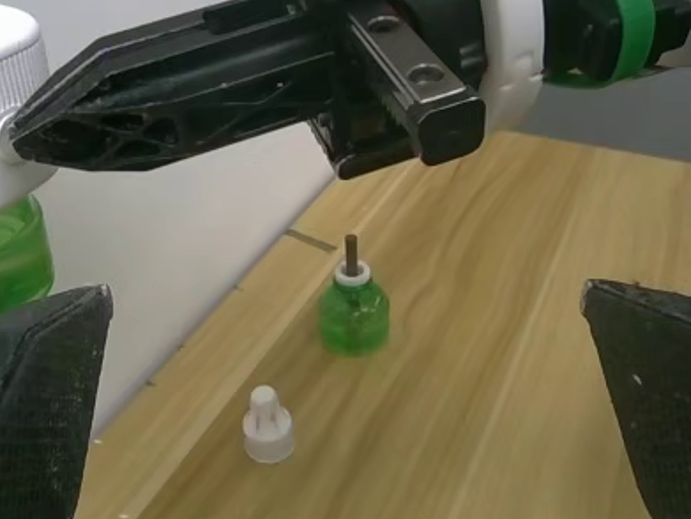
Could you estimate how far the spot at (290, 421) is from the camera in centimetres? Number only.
38

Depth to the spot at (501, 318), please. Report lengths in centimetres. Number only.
45

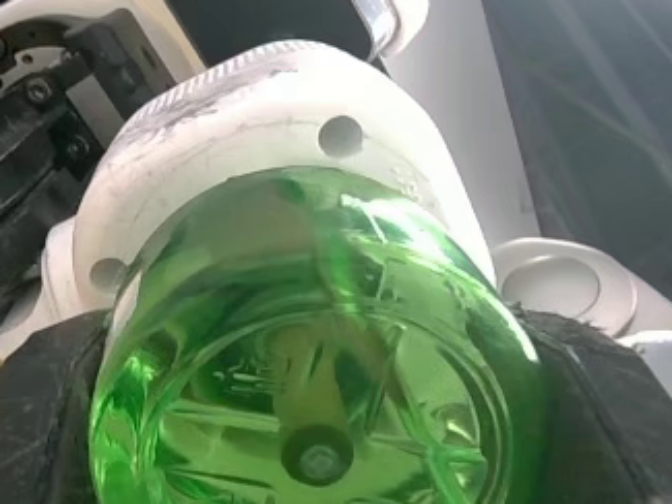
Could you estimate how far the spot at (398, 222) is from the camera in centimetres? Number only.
8

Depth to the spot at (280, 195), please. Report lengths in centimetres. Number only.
9

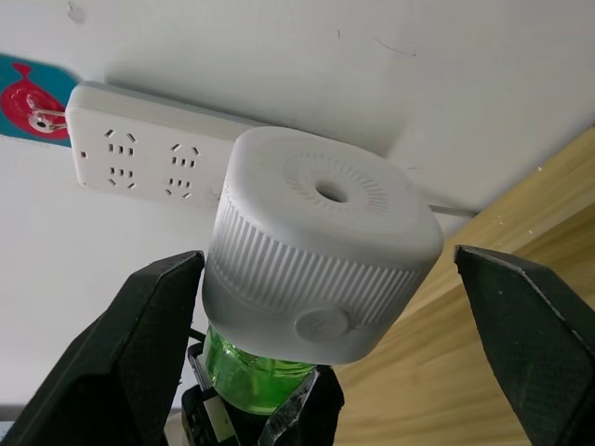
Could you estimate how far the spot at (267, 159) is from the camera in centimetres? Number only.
10

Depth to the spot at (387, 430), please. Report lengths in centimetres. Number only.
44

